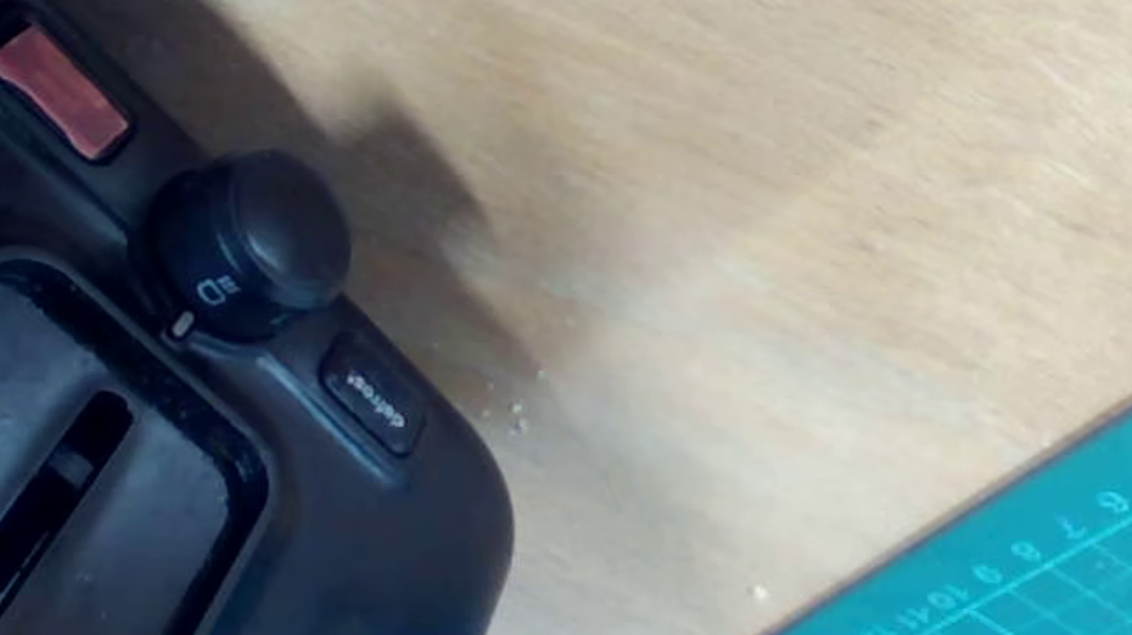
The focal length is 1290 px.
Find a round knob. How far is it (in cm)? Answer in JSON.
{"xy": [244, 223], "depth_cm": 26.7}
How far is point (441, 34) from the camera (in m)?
0.30
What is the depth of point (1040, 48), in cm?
26.6
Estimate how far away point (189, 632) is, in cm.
24.7
